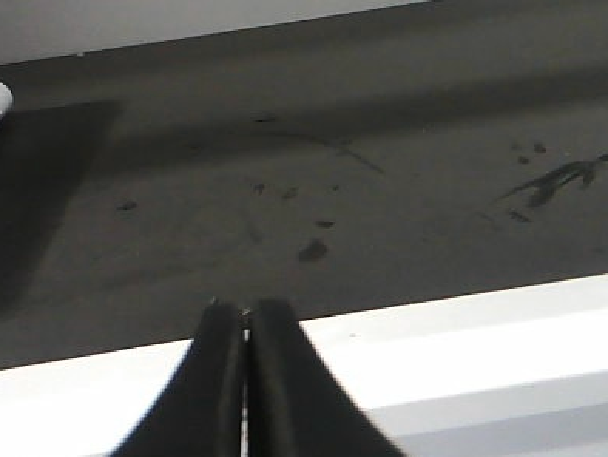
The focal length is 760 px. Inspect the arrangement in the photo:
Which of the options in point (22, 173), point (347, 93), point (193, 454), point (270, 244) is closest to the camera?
point (193, 454)

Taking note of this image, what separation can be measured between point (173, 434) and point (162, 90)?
31.05 inches

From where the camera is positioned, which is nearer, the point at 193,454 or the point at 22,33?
the point at 193,454

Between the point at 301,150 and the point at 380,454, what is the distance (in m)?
0.57

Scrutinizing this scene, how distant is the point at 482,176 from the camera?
0.56 meters

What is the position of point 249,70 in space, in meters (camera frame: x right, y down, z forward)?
(-0.064, -0.183, 0.867)

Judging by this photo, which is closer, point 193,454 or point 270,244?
point 193,454

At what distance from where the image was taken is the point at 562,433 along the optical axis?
38.2 cm

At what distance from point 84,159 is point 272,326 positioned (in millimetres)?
600

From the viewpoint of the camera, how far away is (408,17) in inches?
39.06

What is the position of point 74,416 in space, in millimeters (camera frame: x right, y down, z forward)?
(-105, 86, 348)

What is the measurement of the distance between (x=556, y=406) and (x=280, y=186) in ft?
0.91

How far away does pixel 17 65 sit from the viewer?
1002mm

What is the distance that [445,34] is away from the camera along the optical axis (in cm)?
90.7

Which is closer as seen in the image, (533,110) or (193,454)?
(193,454)

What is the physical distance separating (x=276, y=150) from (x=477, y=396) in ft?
1.10

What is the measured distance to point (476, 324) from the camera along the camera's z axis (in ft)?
1.24

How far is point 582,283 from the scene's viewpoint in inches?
15.81

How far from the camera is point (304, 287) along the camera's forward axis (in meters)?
0.46

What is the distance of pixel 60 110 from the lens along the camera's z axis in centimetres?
80.9

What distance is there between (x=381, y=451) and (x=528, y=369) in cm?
29.8

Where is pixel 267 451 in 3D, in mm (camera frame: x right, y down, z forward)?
(-4, 25, 86)

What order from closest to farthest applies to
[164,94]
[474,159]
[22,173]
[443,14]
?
1. [474,159]
2. [22,173]
3. [164,94]
4. [443,14]
